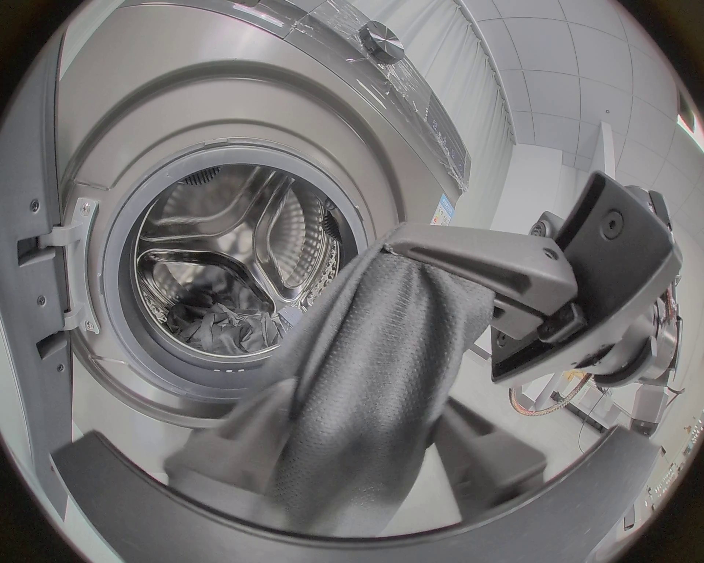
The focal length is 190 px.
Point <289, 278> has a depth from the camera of 546 millimeters.
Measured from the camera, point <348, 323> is 73 millimeters away.
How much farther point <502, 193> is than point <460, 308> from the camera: 1902 millimeters.
